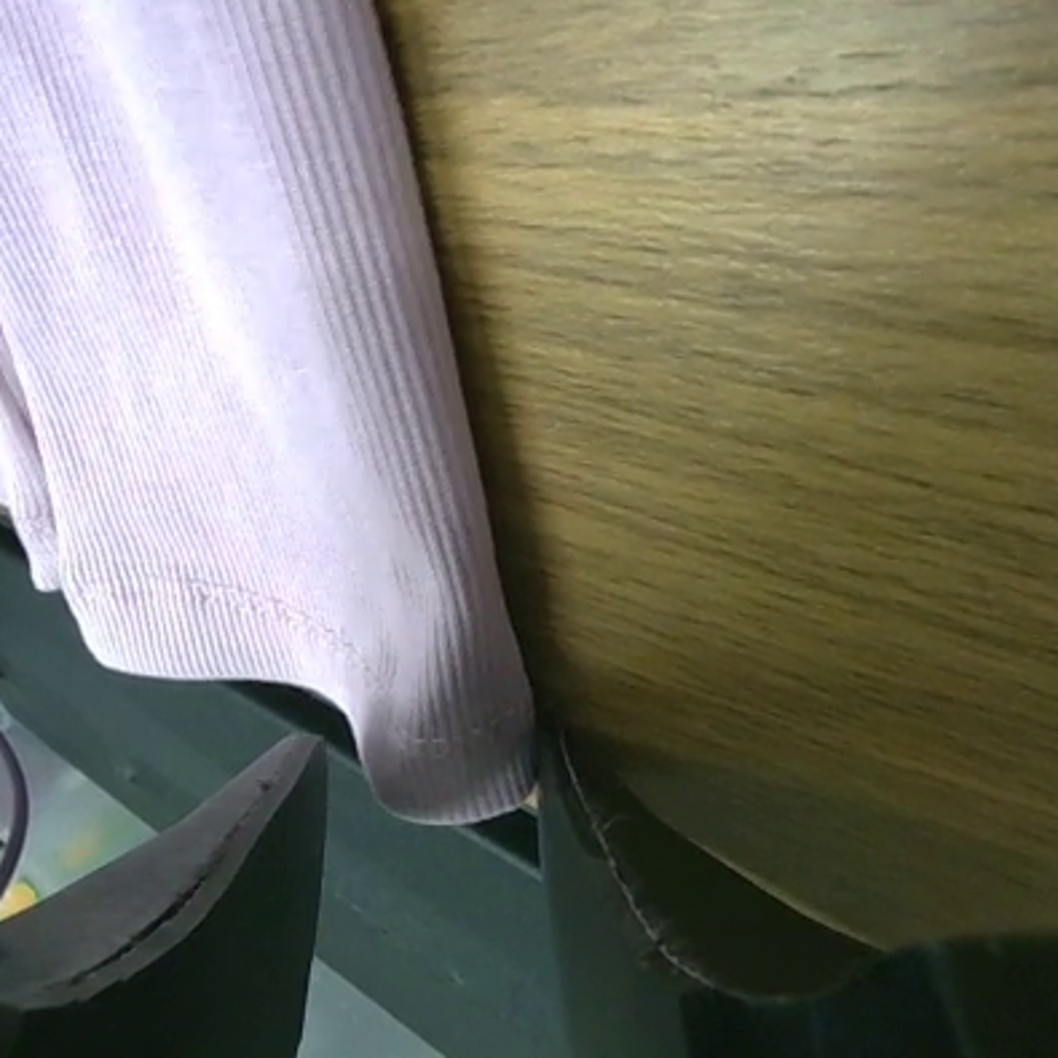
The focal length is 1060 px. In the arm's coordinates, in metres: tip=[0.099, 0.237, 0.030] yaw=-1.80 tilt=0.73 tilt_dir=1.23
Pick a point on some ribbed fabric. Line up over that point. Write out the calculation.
Ribbed fabric: at (103, 207)
Where the gripper would land: (431, 755)
Error right in the picture ≈ -0.055 m
Error up in the picture ≈ 0.062 m
Picture right, in the arm's axes = (cos(yaw), sin(yaw)) = (cos(-1.80), sin(-1.80)) = (-0.227, -0.974)
Picture up, in the arm's axes = (-sin(yaw), cos(yaw)) = (0.974, -0.227)
Move = error right × picture right + error up × picture up = -0.055 × (-0.227, -0.974) + 0.062 × (0.974, -0.227) = (0.073, 0.039) m
Target = tip + move = (0.099, 0.237) + (0.073, 0.039) = (0.172, 0.276) m
Length of the move = √(0.073² + 0.039²) = 0.083 m
Lined up to begin with (within 0.02 m)? 0.083 ≥ 0.02, so no
